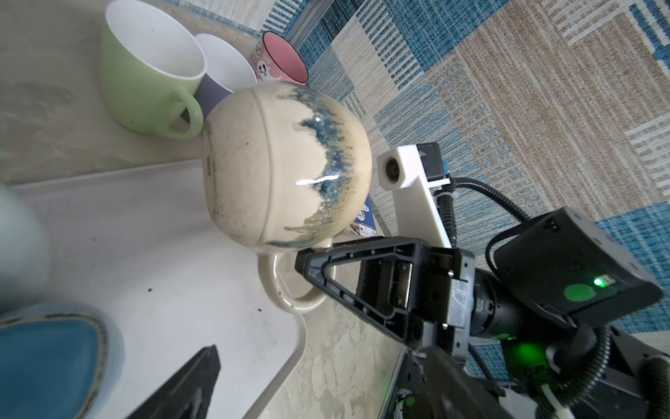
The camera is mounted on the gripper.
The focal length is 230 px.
the mug at (287, 154) depth (from camera) (cm) ... 10.8
gripper lateral delta to the mug at (287, 154) (cm; positive means right) ... -1.7
